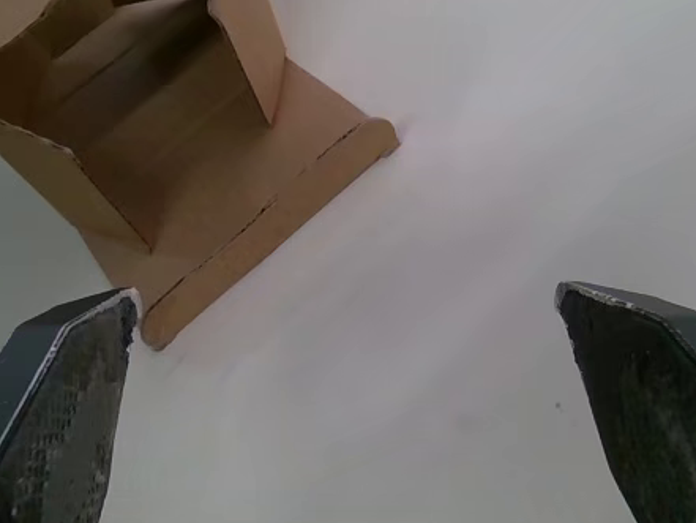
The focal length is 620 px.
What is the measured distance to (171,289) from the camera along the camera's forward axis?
186mm

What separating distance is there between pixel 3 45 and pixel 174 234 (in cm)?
7.2

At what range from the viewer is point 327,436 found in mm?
151

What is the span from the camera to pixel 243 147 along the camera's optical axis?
0.205 metres

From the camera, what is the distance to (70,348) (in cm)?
7.1

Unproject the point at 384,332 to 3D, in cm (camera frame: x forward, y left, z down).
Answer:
(16.2, -0.9, 1.8)

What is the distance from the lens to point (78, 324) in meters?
0.074

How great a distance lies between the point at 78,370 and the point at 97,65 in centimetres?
21.2

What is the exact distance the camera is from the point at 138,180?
0.212 metres

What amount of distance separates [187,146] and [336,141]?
5.8 cm

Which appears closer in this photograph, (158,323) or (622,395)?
(622,395)

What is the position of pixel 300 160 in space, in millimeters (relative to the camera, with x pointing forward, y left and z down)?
(194, 15, -32)

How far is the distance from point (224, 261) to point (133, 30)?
0.424 ft

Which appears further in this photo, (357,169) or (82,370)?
(357,169)

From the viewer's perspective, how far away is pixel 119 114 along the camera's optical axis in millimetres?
231

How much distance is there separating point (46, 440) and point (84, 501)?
1.5 centimetres

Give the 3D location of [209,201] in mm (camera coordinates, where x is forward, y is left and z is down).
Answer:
(198, 45, -19)

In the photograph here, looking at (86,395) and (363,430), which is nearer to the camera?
(86,395)

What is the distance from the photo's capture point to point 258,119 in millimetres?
209

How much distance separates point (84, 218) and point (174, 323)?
47 mm

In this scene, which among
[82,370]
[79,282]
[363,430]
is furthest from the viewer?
[79,282]

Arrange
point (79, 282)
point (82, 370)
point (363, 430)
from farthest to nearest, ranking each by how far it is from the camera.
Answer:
point (79, 282), point (363, 430), point (82, 370)

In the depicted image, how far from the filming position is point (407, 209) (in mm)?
179
